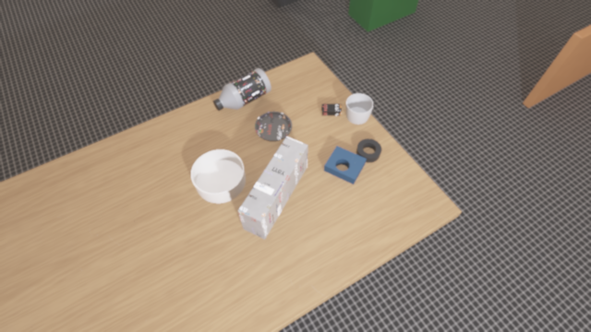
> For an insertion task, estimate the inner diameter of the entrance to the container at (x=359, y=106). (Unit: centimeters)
about 6.4 cm
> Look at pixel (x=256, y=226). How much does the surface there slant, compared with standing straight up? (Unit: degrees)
about 0°
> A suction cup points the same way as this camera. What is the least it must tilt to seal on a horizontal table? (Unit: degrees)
about 33°
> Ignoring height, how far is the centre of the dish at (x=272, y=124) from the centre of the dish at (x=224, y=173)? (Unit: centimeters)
about 19.6 cm
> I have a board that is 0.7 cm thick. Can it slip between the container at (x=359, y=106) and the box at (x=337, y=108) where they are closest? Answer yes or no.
yes
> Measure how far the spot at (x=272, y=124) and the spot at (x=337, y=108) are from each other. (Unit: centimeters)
about 17.4 cm
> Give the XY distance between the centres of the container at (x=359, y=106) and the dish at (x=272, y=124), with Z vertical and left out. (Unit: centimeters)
about 22.4 cm
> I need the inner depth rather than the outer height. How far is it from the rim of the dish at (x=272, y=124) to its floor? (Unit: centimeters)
about 1.2 cm
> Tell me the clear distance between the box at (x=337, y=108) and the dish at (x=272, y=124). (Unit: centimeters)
about 8.5 cm
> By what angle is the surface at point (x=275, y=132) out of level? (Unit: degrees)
about 1°
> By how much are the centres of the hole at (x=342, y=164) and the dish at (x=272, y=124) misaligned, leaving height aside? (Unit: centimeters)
about 20.8 cm
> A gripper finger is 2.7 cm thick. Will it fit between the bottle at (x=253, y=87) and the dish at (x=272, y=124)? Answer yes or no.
yes
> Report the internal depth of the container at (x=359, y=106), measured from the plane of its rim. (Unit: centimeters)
about 4.5 cm
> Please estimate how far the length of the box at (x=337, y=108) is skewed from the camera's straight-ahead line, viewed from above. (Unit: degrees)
about 90°
